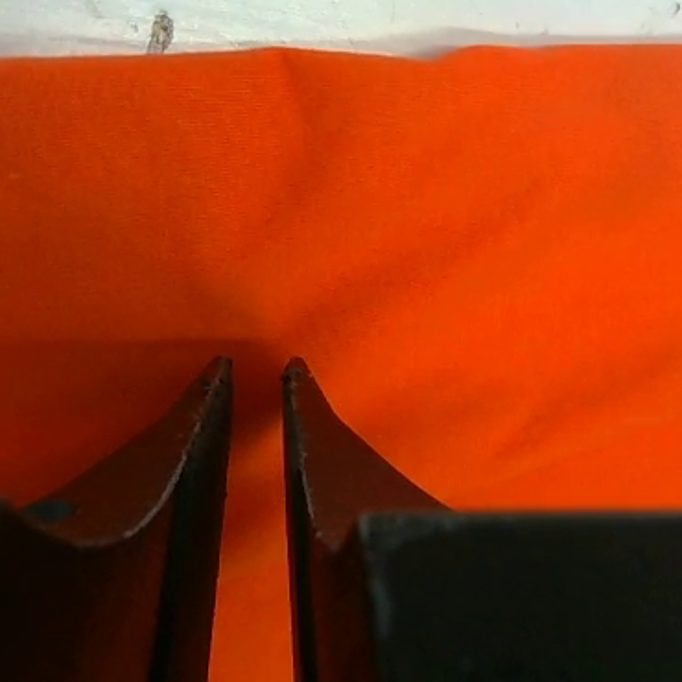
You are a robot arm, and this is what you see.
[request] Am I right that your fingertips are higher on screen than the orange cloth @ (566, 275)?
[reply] No.
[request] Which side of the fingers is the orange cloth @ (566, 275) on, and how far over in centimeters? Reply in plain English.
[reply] That's 8 cm right.
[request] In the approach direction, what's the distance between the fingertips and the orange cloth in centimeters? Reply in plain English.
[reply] Approximately 4 cm.
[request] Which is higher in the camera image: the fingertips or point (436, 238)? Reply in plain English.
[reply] Point (436, 238) is higher in the camera image.
